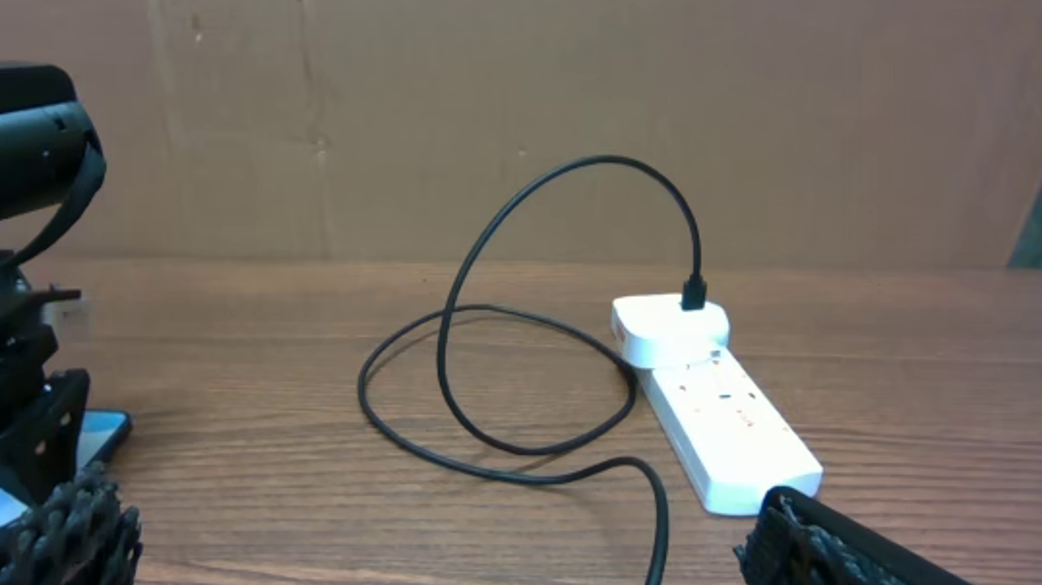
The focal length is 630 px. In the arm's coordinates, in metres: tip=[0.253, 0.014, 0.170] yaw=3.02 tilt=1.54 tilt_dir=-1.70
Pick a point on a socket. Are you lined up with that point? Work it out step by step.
Socket: pixel (719, 415)
Spot straight below the gripper: below the picture
Error right in the picture ≈ 0.152 m
Error up in the picture ≈ 0.223 m
Picture right, in the arm's axes = (cos(yaw), sin(yaw)) = (cos(3.02), sin(3.02)) = (-0.993, 0.121)
Picture up, in the arm's axes = (-sin(yaw), cos(yaw)) = (-0.121, -0.993)
Move = error right · picture right + error up · picture up = 0.152 · (-0.993, 0.121) + 0.223 · (-0.121, -0.993) = (-0.178, -0.203) m
Target = tip + move = (0.253, 0.014) + (-0.178, -0.203) = (0.075, -0.189) m
Length of the move = √((-0.178)² + (-0.203)²) = 0.270 m
Lined up (within 0.02 m)? 0.270 ≥ 0.02, so no
